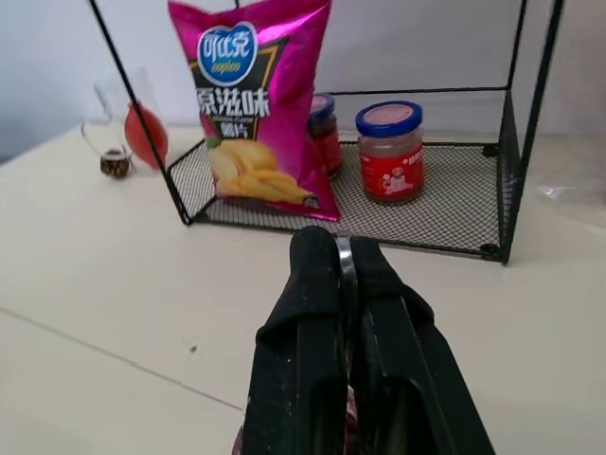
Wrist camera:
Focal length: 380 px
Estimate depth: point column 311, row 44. 28.6 centimetres
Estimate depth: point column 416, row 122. 32.2 centimetres
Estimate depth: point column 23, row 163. 65.0 centimetres
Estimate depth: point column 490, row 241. 30.2 centimetres
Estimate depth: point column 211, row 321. 28.4 centimetres
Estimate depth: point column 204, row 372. 24.9 centimetres
